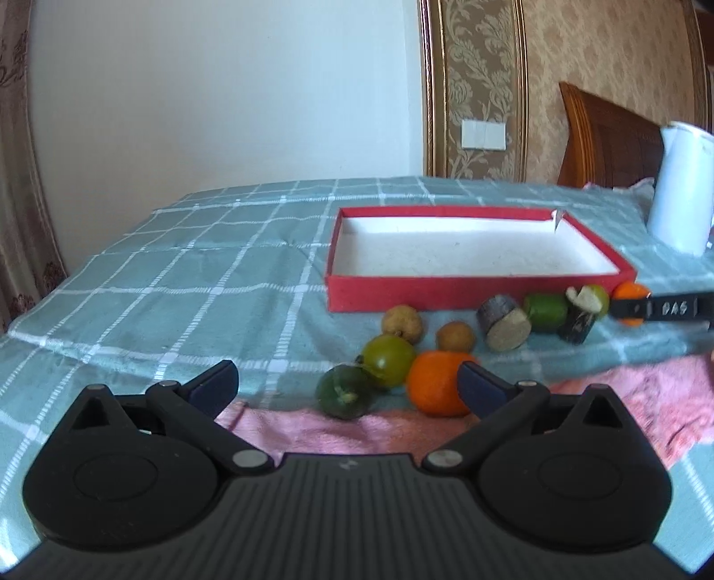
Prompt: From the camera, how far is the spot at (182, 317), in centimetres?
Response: 27 centimetres.

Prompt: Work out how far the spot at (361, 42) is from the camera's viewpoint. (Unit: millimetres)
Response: 779 millimetres.

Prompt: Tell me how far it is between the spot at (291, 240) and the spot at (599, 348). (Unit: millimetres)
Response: 360 millimetres.

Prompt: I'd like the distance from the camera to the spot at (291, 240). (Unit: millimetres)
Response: 417 millimetres.

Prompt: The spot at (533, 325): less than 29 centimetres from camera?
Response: Yes.

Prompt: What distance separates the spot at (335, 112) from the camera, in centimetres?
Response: 87 centimetres.

